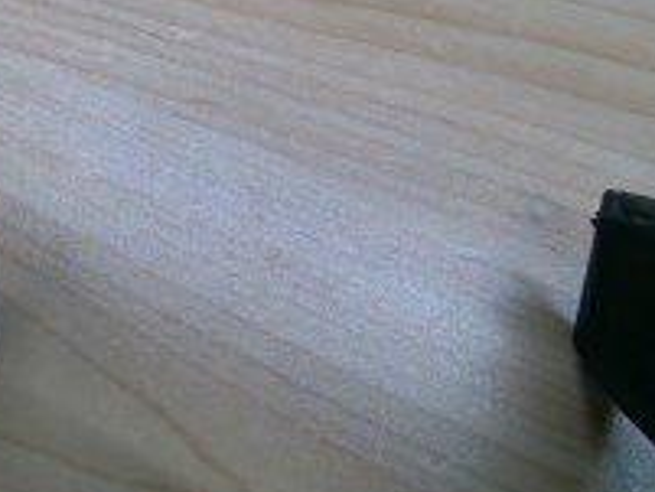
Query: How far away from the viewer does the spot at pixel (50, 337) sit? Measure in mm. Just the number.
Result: 98
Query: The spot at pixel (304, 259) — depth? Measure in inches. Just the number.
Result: 4.2
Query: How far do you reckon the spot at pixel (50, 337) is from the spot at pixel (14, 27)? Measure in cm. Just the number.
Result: 5.7
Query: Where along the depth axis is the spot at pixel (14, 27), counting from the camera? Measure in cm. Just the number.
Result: 11.7
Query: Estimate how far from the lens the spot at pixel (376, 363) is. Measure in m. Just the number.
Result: 0.103
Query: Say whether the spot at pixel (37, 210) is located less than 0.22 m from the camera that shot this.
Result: Yes.
